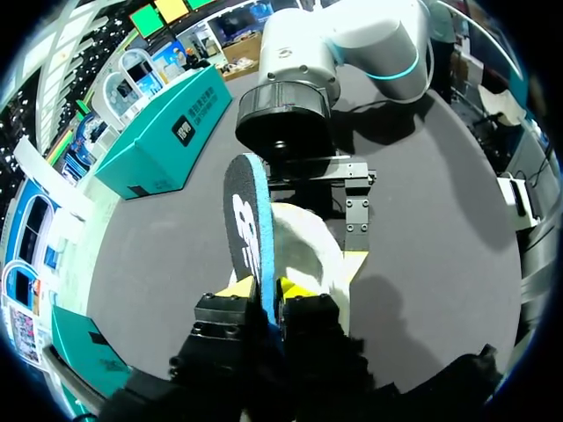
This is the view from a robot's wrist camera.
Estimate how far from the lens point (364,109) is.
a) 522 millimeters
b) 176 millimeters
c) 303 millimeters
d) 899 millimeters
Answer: c
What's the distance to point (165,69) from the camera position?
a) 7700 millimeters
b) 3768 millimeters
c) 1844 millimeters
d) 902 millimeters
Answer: b
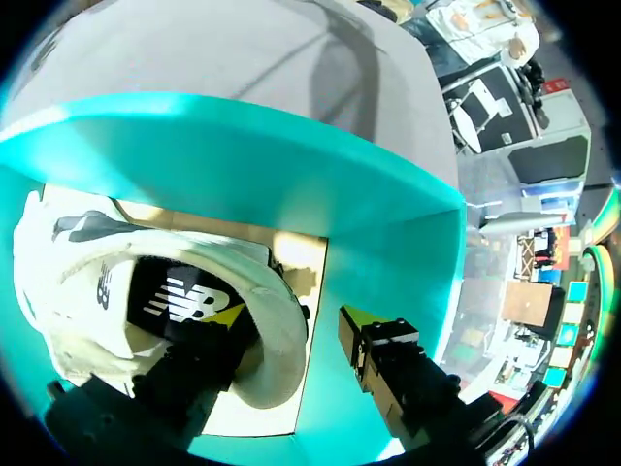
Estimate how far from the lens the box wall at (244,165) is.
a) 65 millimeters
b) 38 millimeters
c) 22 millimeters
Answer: a
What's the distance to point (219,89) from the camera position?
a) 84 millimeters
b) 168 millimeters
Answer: b
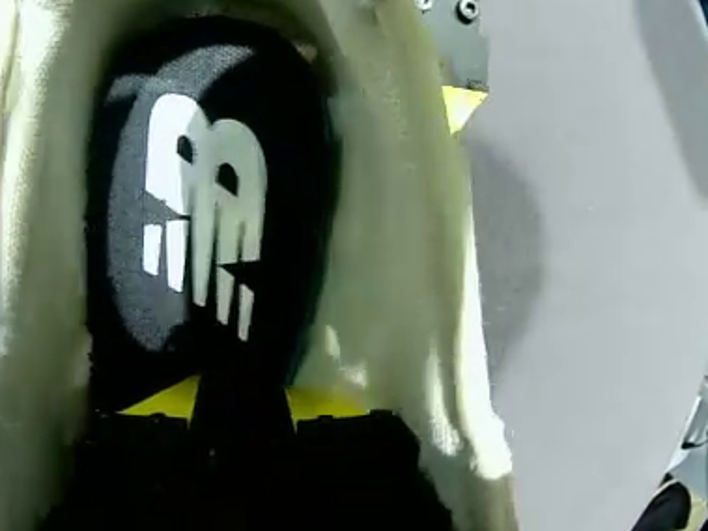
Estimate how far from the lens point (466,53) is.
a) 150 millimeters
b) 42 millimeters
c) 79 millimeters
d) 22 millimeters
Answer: c
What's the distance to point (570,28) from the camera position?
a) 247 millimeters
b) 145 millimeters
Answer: b
